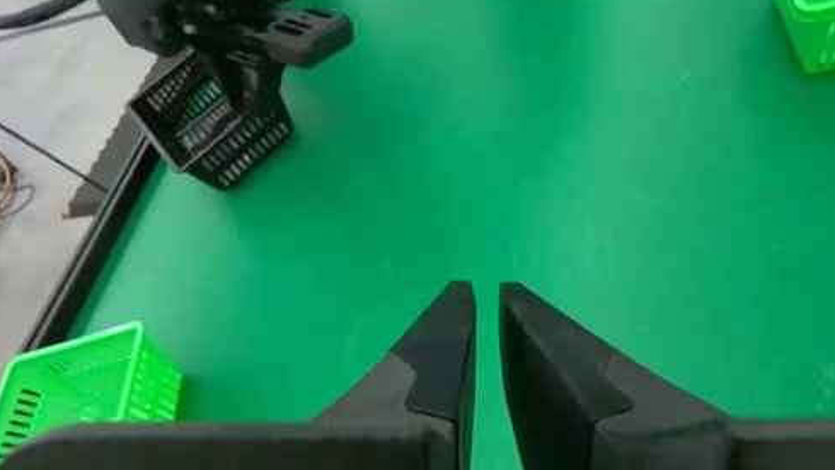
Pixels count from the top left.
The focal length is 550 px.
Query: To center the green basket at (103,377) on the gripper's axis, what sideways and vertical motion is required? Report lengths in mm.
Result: Move the gripper 250 millimetres left and 189 millimetres down.
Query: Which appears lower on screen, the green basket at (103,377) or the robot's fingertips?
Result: The green basket at (103,377) is lower in the picture.
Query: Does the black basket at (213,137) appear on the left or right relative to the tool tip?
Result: Pretty sure it's left.
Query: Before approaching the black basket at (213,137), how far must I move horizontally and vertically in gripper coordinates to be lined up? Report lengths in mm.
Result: The in-plane displacement from the gripper axis to the black basket at (213,137) amounts to 199 millimetres left and 43 millimetres down.
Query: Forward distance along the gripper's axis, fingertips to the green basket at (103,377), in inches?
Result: Estimated 9.1 inches.
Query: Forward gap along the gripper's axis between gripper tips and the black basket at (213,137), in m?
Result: 0.361 metres along the approach axis.
